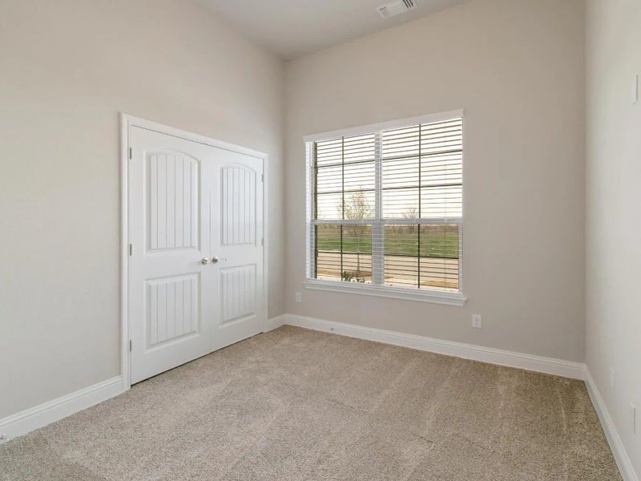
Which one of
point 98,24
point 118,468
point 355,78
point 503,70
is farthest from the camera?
point 355,78

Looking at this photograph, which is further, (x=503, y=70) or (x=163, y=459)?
(x=503, y=70)

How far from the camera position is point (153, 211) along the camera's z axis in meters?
2.95

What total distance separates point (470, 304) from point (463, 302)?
0.21 ft

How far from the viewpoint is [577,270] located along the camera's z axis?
9.32 feet

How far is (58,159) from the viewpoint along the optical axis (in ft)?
7.71

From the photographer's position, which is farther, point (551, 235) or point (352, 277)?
point (352, 277)

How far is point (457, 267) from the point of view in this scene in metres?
3.41

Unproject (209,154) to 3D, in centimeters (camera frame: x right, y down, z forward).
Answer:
(-107, -83, 343)

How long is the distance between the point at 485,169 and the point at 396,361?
6.34 feet

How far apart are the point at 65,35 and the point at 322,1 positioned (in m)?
2.09

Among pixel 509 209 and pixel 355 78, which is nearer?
pixel 509 209

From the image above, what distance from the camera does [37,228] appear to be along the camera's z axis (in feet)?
7.40

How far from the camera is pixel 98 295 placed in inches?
102

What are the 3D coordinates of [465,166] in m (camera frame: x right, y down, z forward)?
(1.36, -0.69, 3.31)

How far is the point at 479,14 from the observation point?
10.5ft

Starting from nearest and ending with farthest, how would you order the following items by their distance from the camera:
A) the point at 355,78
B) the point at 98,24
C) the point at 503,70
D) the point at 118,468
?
the point at 118,468 → the point at 98,24 → the point at 503,70 → the point at 355,78

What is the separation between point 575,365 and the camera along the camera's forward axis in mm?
2863

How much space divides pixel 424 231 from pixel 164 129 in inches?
101

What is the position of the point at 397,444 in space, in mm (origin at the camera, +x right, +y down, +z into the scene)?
(441, 1160, 2023)

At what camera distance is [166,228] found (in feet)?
10.0

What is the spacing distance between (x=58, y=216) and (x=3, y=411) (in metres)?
1.20

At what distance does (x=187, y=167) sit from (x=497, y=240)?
287 cm
